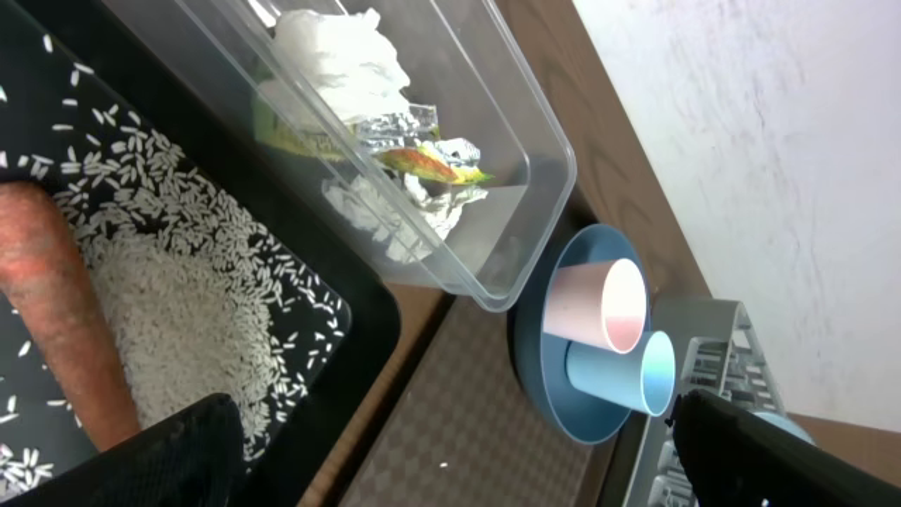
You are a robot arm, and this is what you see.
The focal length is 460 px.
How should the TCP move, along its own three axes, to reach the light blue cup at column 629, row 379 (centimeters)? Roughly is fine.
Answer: It's 15 cm to the right, 20 cm down and 24 cm forward in the gripper's frame.
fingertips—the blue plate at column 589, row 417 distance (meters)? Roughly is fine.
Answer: It's 0.39 m.
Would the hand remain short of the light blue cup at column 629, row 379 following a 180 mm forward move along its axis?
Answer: Yep.
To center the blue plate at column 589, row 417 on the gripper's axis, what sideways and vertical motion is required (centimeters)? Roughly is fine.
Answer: In the gripper's frame, pointing the fingers straight at the blue plate at column 589, row 417 calls for a shift of 13 cm to the right and 27 cm down.
